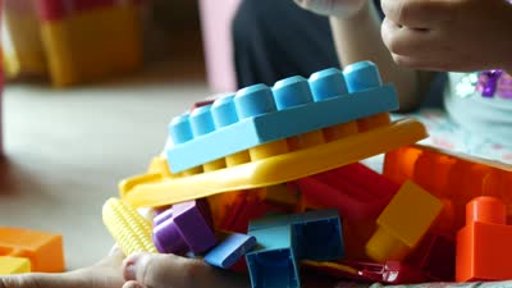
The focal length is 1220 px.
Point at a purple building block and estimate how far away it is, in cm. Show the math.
Pixel: (184, 229)
Opposite edges: (152, 238), (211, 220)
Size in pixels = sqrt((211 - 152)**2 + (238 - 220)**2) = 62 px
Actual size ~ 3.4 cm
Depth = focal length * actual size / size in pixels = 1220 * 3.4 / 62 = 66.9 cm
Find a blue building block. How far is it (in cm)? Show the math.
Pixel: (277, 113)
Opposite edges: (167, 151), (389, 85)
Size in pixels = sqrt((389 - 167)**2 + (151 - 85)**2) = 232 px
Actual size ~ 12.9 cm
Depth = focal length * actual size / size in pixels = 1220 * 12.9 / 232 = 67.8 cm
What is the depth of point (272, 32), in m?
0.973
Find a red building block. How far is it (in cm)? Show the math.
Pixel: (487, 243)
Opposite edges: (485, 280), (488, 197)
Size in pixels = sqrt((488 - 485)**2 + (280 - 197)**2) = 83 px
Actual size ~ 4.4 cm
Depth = focal length * actual size / size in pixels = 1220 * 4.4 / 83 = 64.7 cm
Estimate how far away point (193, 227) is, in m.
0.681
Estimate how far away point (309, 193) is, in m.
0.713
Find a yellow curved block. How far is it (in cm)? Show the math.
Pixel: (270, 168)
Opposite edges: (124, 199), (424, 132)
Size in pixels = sqrt((424 - 124)**2 + (199 - 132)**2) = 307 px
Actual size ~ 17.0 cm
Depth = focal length * actual size / size in pixels = 1220 * 17.0 / 307 = 67.6 cm
